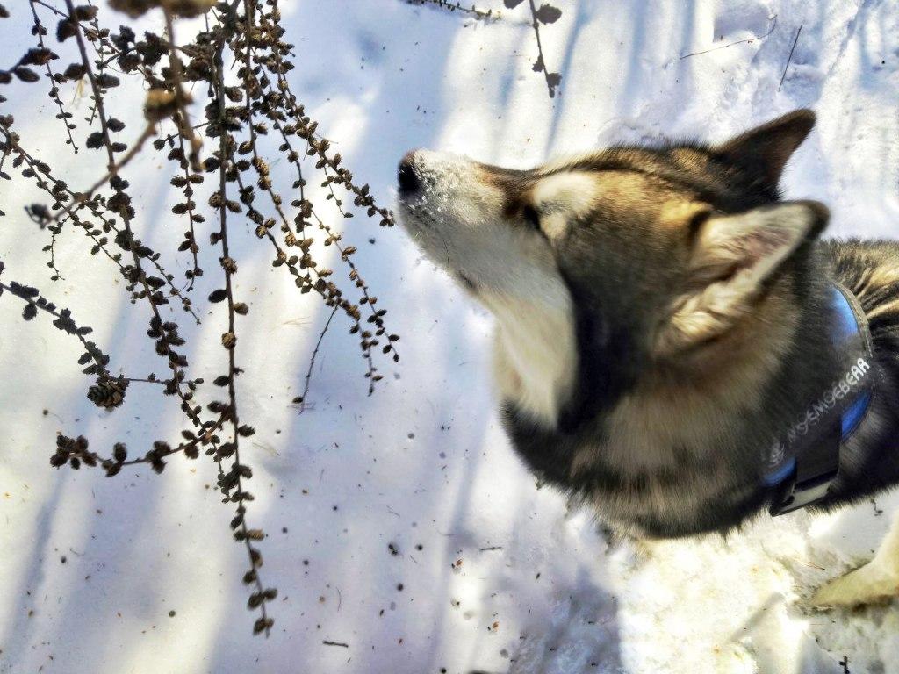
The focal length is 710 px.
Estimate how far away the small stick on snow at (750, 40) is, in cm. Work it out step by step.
Endpoints: (679, 61), (777, 15)
Physical size ≈ 13.2 cm
Size in the image = √((777 − 679)² + (61 − 15)²) = 108 px
Distance from the camera = focal length × physical size ÷ size in the image = 710 × 13.2 ÷ 108 = 86.8 cm
